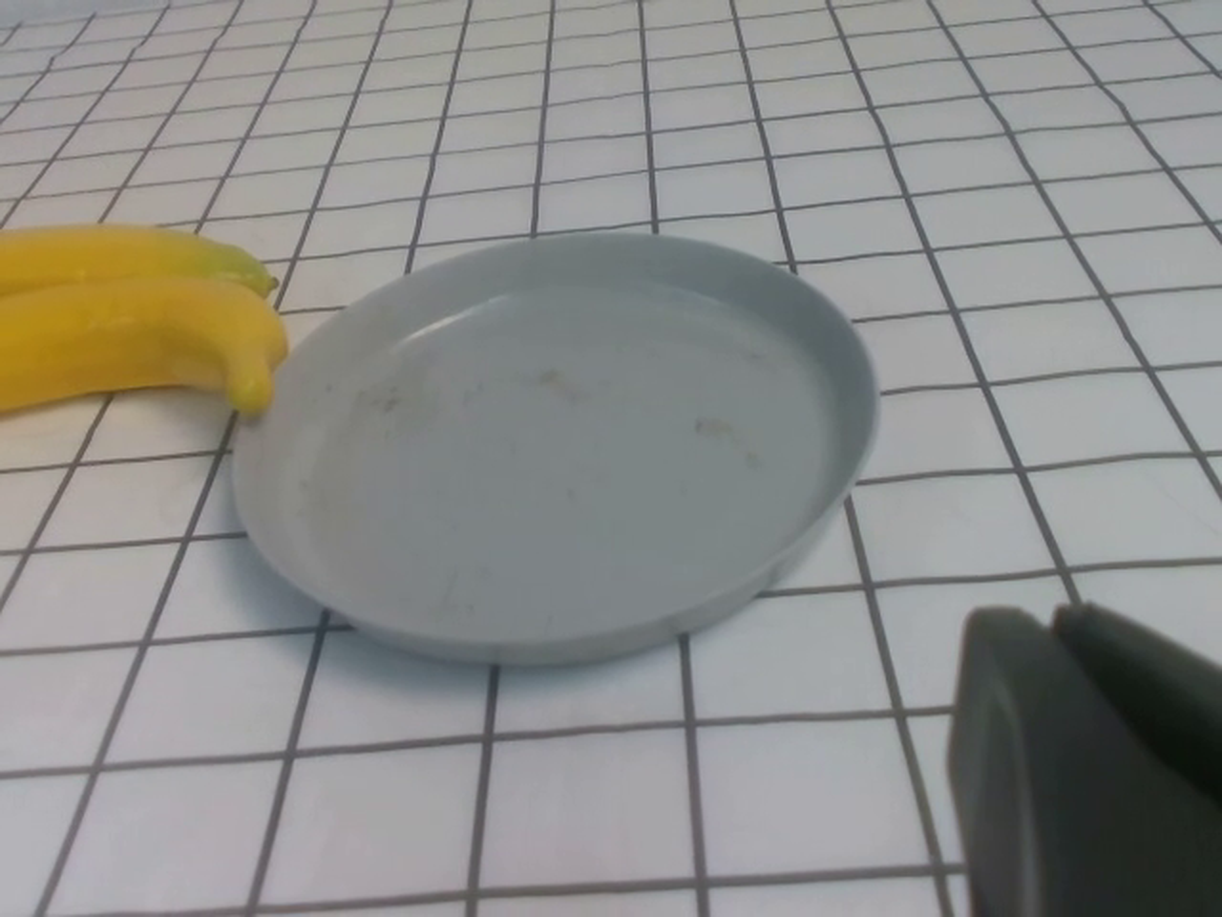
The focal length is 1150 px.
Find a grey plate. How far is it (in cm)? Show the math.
Pixel: (556, 440)
Edges: (234, 480), (876, 421)
Apparent size = sqrt((876 - 234)**2 + (480 - 421)**2) = 645 px
Actual size ~ 18.5 cm
Depth = focal length * actual size / apparent size = 1150 * 18.5 / 645 = 33.0 cm
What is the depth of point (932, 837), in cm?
24.7
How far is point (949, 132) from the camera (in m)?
0.485
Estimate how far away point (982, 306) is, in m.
0.391
